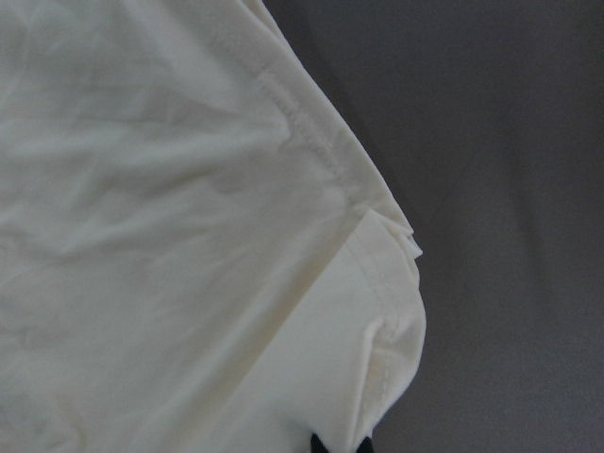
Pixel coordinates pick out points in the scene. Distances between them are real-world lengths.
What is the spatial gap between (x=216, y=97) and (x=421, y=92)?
0.307 ft

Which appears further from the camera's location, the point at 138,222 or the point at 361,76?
the point at 138,222

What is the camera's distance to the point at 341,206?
20.5 cm

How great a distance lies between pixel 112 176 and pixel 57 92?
0.156ft

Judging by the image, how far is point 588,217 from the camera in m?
0.195

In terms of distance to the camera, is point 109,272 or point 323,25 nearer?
point 323,25

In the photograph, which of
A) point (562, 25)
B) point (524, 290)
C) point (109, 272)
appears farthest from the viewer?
point (109, 272)

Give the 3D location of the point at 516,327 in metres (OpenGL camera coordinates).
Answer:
(0.104, -0.050, -0.212)

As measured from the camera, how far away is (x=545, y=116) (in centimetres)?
19.0

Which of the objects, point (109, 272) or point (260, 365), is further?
point (109, 272)

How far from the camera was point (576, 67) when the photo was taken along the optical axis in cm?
18.5

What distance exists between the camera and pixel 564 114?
189 mm

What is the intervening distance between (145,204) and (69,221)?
0.149ft

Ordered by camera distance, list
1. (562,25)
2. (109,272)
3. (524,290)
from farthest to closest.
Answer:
(109,272), (524,290), (562,25)

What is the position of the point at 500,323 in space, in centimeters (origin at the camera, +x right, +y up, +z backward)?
(9.6, -4.8, -21.3)

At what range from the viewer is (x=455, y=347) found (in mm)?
219

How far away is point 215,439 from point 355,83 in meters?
0.184

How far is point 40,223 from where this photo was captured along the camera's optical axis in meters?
0.231

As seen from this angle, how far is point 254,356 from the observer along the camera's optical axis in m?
0.212

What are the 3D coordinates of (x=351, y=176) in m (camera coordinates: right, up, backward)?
(0.023, 0.022, -0.203)

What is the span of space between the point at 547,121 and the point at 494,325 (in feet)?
0.322

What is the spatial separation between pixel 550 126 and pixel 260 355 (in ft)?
0.547

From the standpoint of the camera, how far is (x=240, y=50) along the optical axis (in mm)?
199
